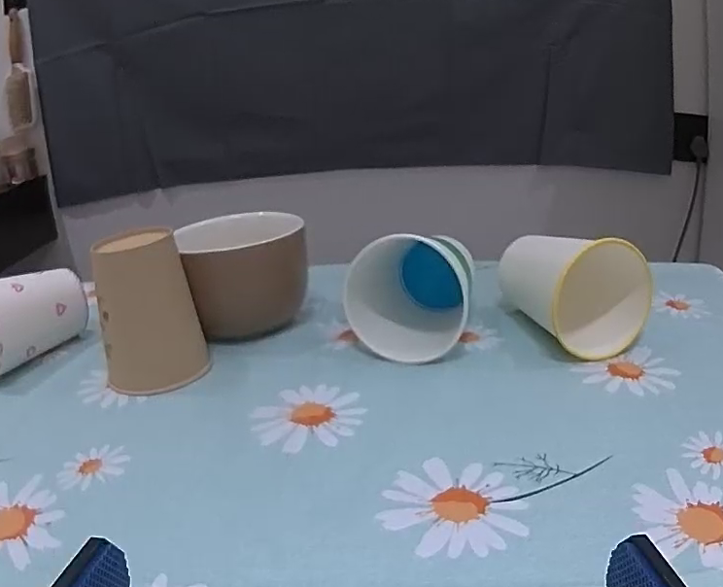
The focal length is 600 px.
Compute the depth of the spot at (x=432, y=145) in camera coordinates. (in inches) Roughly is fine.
39 inches

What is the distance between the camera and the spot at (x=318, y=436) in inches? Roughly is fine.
11 inches

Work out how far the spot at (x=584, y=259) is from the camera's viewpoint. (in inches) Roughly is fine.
13 inches

